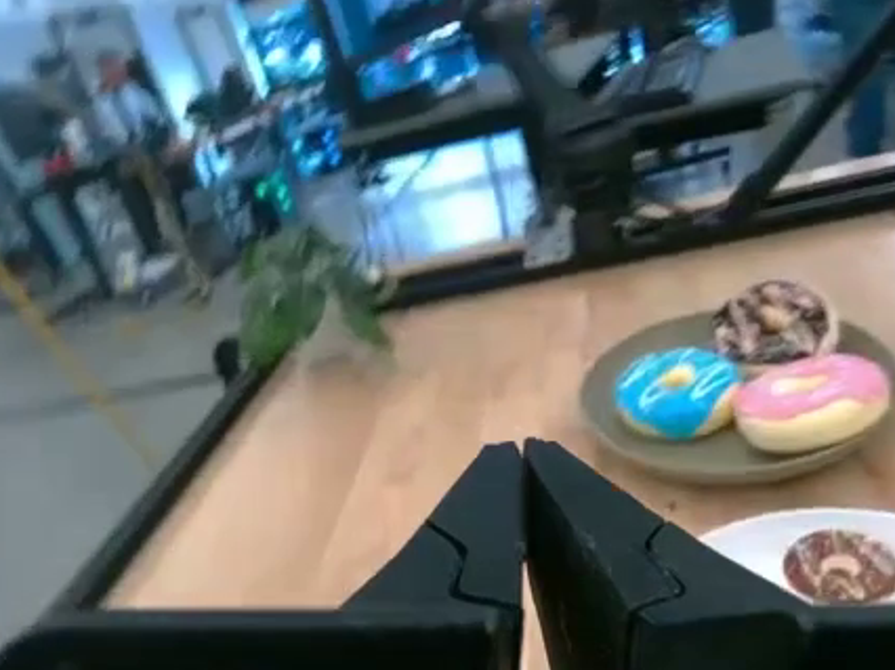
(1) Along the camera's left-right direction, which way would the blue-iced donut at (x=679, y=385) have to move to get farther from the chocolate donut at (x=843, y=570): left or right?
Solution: Left.
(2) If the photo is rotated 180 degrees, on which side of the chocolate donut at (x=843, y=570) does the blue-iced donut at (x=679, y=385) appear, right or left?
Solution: Right.
